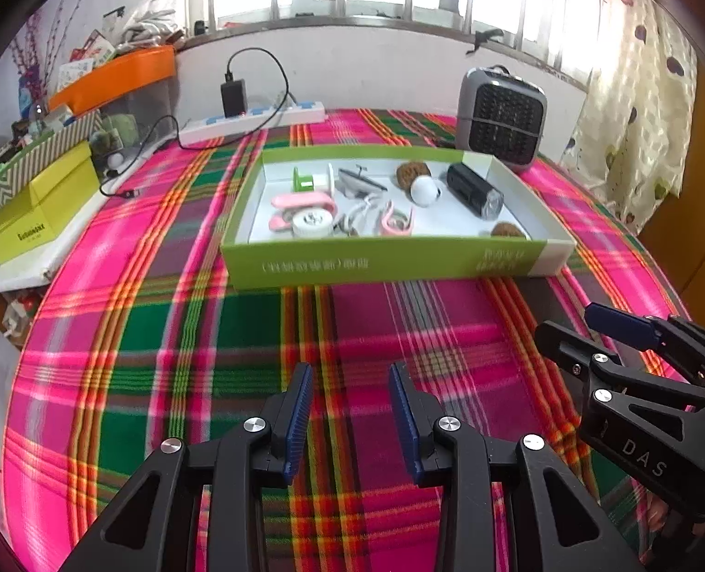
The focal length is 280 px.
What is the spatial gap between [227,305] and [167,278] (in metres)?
0.060

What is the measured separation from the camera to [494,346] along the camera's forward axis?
14.4 cm

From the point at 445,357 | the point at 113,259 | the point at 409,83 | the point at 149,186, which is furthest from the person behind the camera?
the point at 409,83

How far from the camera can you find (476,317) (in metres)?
0.157

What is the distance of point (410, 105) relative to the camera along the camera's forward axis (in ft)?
1.754

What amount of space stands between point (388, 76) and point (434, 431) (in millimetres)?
643

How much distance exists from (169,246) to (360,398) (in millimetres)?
188

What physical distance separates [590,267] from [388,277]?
0.207 metres

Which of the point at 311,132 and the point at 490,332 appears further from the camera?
the point at 311,132

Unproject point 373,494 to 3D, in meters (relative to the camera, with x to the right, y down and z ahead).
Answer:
(0.009, 0.086, 0.094)

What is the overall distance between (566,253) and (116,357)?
0.315 metres

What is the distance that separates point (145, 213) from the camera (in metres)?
0.230

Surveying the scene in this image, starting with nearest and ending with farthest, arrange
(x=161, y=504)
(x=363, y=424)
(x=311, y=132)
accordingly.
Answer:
(x=161, y=504) → (x=363, y=424) → (x=311, y=132)

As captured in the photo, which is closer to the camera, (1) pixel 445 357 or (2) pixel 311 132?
(1) pixel 445 357

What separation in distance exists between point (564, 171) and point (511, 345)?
458mm

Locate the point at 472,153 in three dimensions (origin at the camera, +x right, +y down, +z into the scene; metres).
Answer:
(0.124, -0.138, 0.254)

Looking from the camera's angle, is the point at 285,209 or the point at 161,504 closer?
the point at 161,504

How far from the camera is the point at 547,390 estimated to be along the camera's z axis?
0.407 ft

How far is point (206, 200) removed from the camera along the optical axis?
0.239m

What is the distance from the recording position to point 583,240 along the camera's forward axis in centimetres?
22.9

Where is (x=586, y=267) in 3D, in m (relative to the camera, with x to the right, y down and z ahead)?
(0.218, -0.020, 0.198)

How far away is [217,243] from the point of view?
196mm

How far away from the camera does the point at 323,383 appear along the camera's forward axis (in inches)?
5.06
